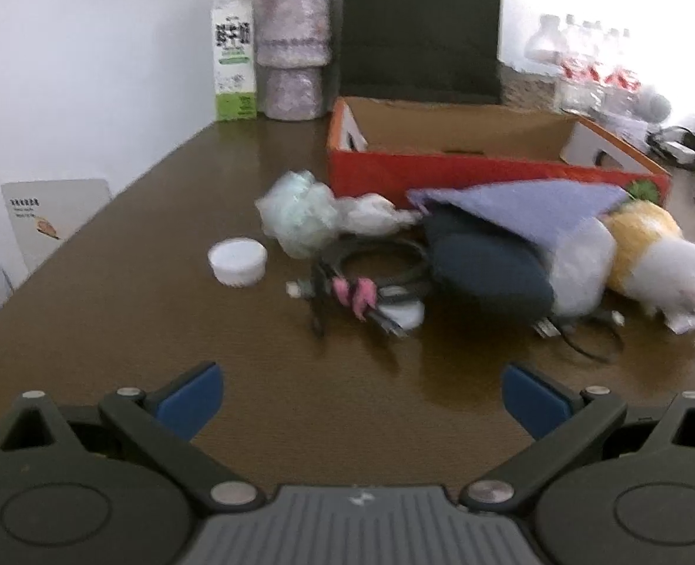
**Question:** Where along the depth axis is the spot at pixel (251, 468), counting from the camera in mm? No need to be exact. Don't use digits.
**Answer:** One hundred ninety-one millimetres

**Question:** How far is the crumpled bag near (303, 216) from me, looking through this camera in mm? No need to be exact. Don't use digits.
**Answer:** Three hundred six millimetres

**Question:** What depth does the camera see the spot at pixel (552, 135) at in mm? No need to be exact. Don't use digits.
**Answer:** Five hundred thirty-one millimetres

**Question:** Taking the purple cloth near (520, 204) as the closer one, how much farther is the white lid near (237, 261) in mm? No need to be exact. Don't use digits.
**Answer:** Forty millimetres

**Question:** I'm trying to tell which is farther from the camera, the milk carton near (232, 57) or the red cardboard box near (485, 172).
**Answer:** The milk carton

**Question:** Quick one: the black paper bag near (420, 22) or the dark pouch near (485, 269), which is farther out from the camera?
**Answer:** The black paper bag

